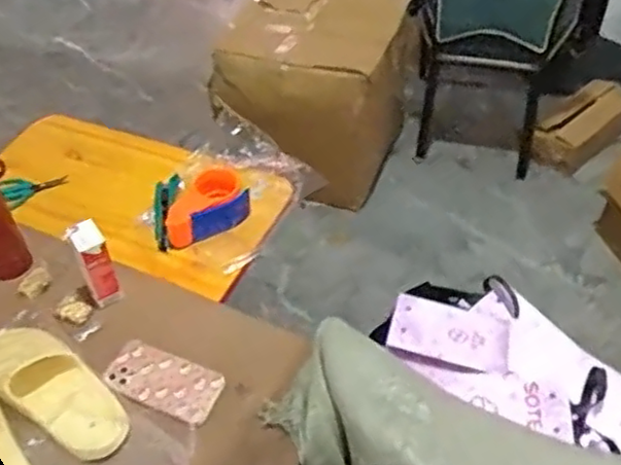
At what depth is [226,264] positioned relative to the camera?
1.040 meters

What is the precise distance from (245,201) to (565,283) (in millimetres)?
1032

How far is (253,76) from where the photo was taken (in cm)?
169.3

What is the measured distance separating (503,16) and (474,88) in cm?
41.8

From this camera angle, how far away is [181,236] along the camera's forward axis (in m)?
1.050

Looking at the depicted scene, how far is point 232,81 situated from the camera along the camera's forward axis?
1.723 metres

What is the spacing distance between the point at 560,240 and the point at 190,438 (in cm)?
136.0

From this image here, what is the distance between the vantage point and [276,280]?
1741mm

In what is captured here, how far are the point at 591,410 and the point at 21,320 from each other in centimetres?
81.8

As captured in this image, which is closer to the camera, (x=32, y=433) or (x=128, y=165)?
(x=32, y=433)

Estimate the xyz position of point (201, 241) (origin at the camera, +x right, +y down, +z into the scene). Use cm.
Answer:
(-17.4, 1.4, 107.0)

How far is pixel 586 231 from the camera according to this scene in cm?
186.3

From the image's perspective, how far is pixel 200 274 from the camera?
1042 millimetres

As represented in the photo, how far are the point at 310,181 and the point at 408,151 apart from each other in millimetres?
1040

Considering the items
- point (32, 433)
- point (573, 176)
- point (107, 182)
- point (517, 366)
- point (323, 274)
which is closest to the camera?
point (32, 433)

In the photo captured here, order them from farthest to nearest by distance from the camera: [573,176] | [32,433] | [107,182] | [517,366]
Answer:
1. [573,176]
2. [107,182]
3. [517,366]
4. [32,433]

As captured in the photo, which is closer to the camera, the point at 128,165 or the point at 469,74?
the point at 128,165

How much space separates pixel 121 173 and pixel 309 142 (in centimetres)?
74.4

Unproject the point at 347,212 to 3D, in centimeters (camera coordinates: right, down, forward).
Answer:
(10.6, -5.8, 195.7)

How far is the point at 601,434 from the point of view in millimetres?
957

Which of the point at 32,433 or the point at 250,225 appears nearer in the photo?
the point at 32,433

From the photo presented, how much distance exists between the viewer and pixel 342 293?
1753 millimetres

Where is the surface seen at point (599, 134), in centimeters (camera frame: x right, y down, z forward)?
(82.4, -28.1, 198.5)
